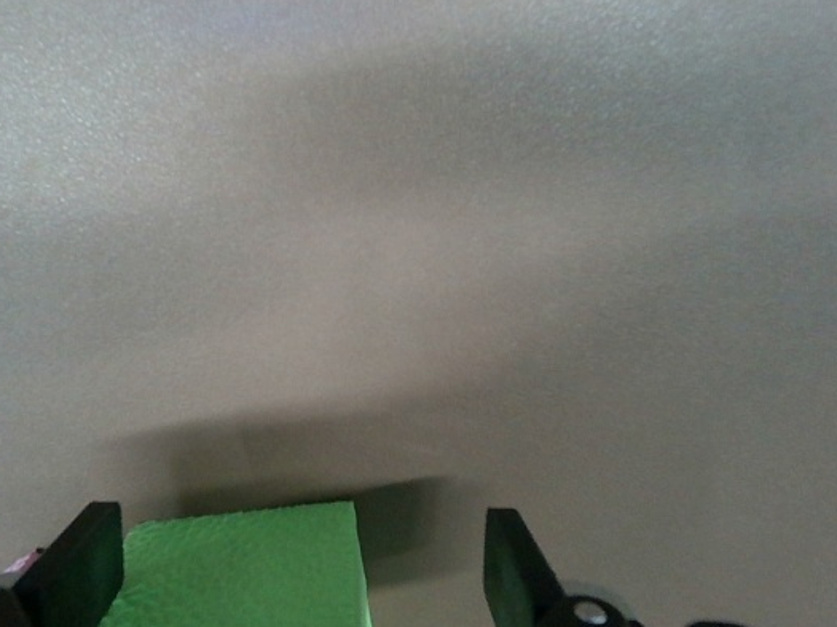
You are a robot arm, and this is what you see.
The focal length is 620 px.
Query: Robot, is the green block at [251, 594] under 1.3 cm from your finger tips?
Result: No.
